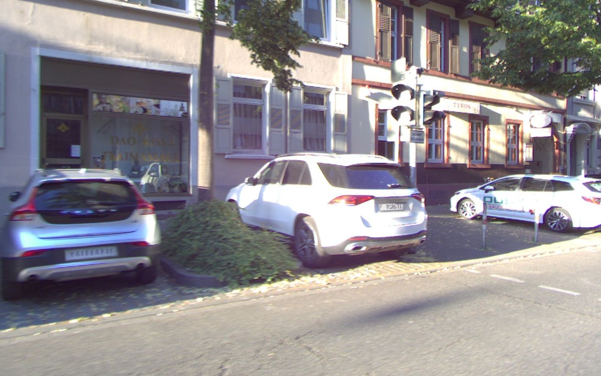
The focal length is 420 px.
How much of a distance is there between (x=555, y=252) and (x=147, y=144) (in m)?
10.4

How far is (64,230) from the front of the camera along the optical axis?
444 centimetres

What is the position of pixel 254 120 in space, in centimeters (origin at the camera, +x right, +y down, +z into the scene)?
(-149, -211, 1339)

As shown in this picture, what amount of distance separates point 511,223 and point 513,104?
1106cm

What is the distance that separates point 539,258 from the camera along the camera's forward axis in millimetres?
7599

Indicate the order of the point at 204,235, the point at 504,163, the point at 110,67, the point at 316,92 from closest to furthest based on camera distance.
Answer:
the point at 204,235, the point at 110,67, the point at 316,92, the point at 504,163

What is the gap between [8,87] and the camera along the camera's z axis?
9433mm

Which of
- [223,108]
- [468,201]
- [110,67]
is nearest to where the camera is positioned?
[110,67]

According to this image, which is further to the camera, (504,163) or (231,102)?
(504,163)

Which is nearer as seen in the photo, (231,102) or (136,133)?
(136,133)

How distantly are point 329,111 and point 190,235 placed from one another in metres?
9.21

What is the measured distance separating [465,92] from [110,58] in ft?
47.5

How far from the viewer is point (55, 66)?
998cm

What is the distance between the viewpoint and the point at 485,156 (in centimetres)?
1945

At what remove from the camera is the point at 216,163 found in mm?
12367

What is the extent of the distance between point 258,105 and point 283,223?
714 centimetres

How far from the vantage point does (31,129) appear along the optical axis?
31.9ft

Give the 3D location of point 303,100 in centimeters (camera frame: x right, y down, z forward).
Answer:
(10, -295, 1441)

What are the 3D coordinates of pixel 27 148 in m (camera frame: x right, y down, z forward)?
(-6.60, -0.92, 9.73)

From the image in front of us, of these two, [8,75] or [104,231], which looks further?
[8,75]

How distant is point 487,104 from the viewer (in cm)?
1942

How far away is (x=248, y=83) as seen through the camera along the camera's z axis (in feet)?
44.2

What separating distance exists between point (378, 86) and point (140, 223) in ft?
41.2
